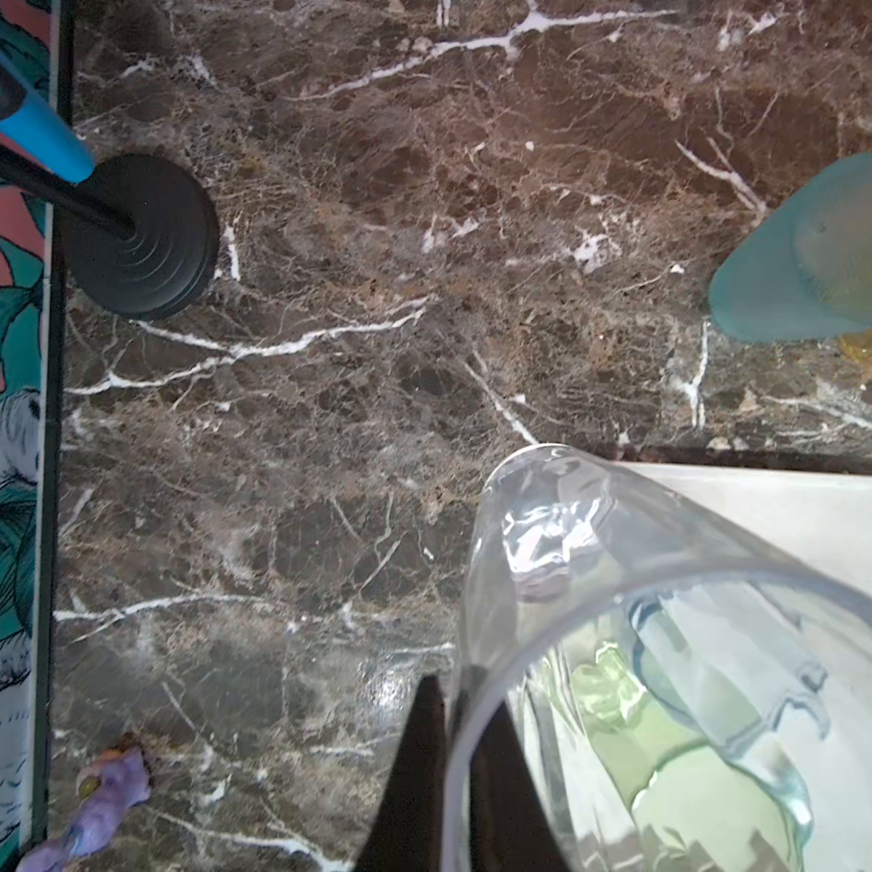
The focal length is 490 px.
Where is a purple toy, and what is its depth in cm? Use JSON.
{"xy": [118, 776], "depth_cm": 34.3}
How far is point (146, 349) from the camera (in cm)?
37.1
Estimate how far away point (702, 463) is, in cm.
34.9
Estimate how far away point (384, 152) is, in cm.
36.3
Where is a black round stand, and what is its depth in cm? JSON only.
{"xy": [143, 274], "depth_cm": 35.2}
